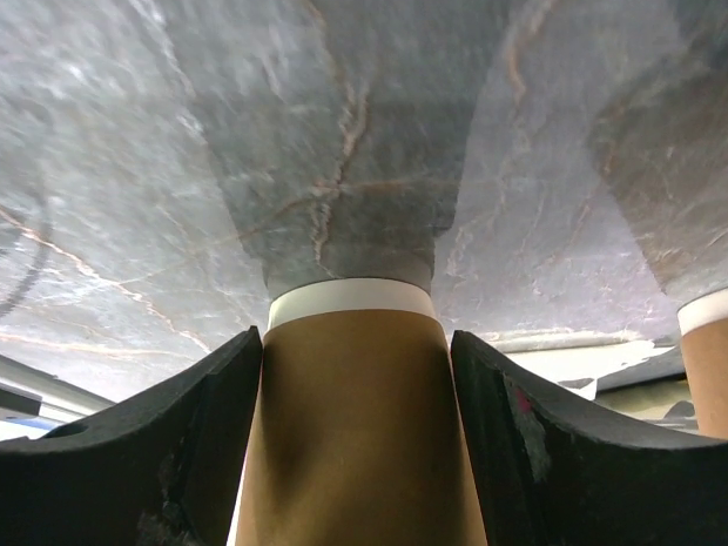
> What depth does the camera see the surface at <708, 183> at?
About 0.111 metres.
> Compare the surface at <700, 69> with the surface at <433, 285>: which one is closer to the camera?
The surface at <700, 69>.
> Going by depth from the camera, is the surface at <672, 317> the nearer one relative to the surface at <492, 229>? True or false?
False.
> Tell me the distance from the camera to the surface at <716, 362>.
About 0.182 metres.
